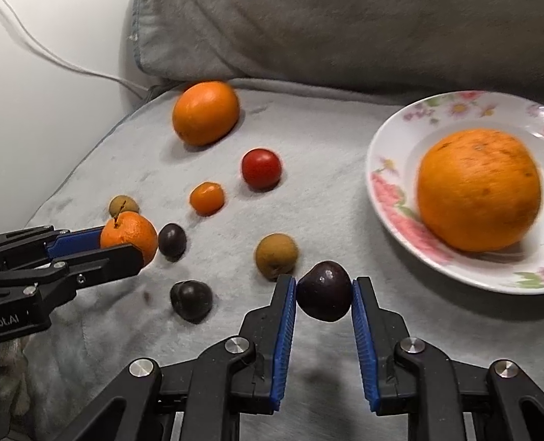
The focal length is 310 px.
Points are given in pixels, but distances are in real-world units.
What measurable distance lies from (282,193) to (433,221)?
0.119 m

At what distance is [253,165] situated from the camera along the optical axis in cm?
23.3

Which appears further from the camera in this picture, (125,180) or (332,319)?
(125,180)

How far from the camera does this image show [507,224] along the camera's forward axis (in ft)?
0.375

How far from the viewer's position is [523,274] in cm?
11.5

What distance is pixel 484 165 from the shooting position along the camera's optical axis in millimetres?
118

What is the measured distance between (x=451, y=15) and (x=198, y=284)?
0.262 m

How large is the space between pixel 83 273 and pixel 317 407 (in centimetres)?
13.2

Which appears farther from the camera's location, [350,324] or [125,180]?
[125,180]

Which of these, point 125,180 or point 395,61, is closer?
point 395,61

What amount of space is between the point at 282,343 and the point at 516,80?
0.853 feet

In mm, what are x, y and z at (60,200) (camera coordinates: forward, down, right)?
(356, -23, -291)

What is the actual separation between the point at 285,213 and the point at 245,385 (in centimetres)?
15.8

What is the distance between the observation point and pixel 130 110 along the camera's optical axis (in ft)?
1.531

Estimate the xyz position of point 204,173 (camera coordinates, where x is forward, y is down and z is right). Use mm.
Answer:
(287, -43, -64)

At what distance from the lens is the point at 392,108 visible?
0.267 m

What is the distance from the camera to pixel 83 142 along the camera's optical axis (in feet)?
1.366

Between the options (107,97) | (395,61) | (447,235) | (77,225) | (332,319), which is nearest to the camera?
(332,319)

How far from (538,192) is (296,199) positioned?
0.160 m

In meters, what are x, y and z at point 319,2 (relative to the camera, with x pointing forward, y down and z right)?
(0.230, -0.196, 0.036)

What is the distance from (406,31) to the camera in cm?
20.4

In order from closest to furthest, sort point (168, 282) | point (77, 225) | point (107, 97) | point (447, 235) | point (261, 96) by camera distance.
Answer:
point (447, 235)
point (168, 282)
point (77, 225)
point (261, 96)
point (107, 97)

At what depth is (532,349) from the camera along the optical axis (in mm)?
106
